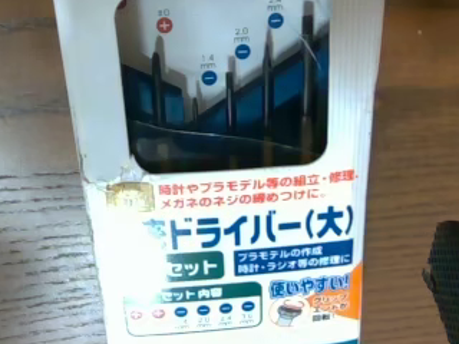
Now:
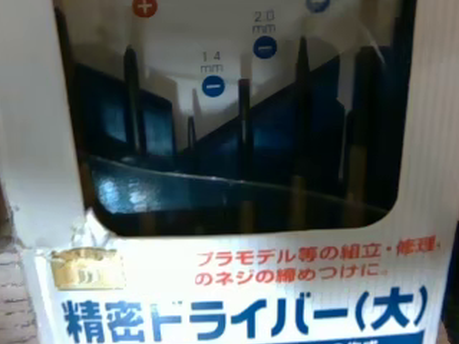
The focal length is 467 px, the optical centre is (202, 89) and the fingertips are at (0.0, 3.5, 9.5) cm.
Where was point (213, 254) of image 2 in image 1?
[211, 184]
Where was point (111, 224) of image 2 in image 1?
[145, 165]
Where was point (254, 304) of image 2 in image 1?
[239, 220]
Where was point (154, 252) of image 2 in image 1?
[173, 184]
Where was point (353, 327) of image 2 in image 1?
[305, 236]
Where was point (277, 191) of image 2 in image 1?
[253, 142]
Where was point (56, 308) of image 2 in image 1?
[108, 226]
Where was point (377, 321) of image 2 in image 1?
[321, 231]
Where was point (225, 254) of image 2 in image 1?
[219, 183]
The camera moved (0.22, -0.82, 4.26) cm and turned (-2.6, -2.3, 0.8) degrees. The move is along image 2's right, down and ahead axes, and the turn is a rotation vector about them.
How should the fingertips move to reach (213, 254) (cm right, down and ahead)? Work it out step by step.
In image 1: (211, 184)
Lens distortion: small
Corrected for the turn = (211, 184) rotated by (2.6, 2.3, -0.8) degrees = (231, 162)
Parallax in y = 162 − 254 = -92 px
Pixels from centre = 162 − 89 = 73 px
Depth = (focal length × move down − pixels from centre × move ahead) ÷ parallax = (467 × (-0.82) − 73 × 4.26) ÷ (-92) = (-382.94 − 310.98) ÷ (-92) = -693.92 ÷ (-92) = 7.5 cm
Right of the camera = (x − centre x) × depth ÷ focal length = (213 − 202) × 7.5 ÷ 467 = 0.2 cm
Down from the camera = (y − centre y) × depth ÷ focal length = (254 − 89) × 7.5 ÷ 467 = 2.6 cm
From the fingertips = (right, down, depth) − fingertips = (0.2, 2.6, 7.5) − (0.0, 3.5, 9.5) = (0.2, -0.9, -2.0) cm
Is that point where the fingertips would close? maybe
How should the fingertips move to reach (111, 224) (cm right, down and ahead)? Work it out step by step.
In image 1: (145, 165)
Lens distortion: small
Corrected for the turn = (145, 165) rotated by (2.6, 2.3, -0.8) degrees = (165, 144)
Parallax in y = 144 − 224 = -80 px
Pixels from centre = 144 − 89 = 55 px
Depth = (focal length × move down − pixels from centre × move ahead) ÷ parallax = (467 × (-0.82) − 55 × 4.26) ÷ (-80) = (-382.94 − 234.3) ÷ (-80) = -617.24 ÷ (-80) = 7.7 cm
Right of the camera = (x − centre x) × depth ÷ focal length = (111 − 202) × 7.7 ÷ 467 = -1.5 cm
Down from the camera = (y − centre y) × depth ÷ focal length = (224 − 89) × 7.7 ÷ 467 = 2.2 cm
From the fingertips = (right, down, depth) − fingertips = (-1.5, 2.2, 7.7) − (0.0, 3.5, 9.5) = (-1.5, -1.3, -1.8) cm
Is that point where the fingertips would close? no
